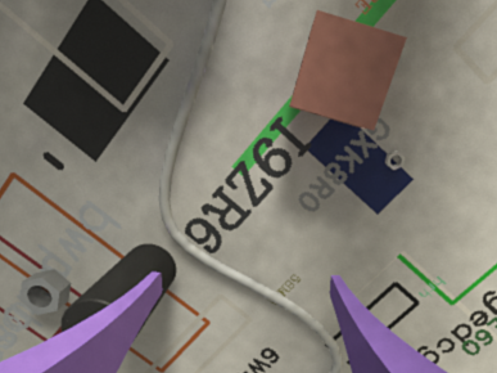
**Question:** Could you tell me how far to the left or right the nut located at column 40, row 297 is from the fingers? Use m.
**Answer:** Left by 0.152 meters.

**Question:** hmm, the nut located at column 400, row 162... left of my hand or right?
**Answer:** Right.

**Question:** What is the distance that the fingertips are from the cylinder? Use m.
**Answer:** 0.076 meters.

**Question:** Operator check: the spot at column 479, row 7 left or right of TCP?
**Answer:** Right.

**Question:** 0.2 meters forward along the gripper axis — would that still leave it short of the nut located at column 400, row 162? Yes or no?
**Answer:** No.

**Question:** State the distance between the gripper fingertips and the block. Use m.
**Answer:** 0.108 meters.

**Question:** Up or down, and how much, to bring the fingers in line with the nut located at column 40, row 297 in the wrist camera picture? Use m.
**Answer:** Down by 0.051 meters.

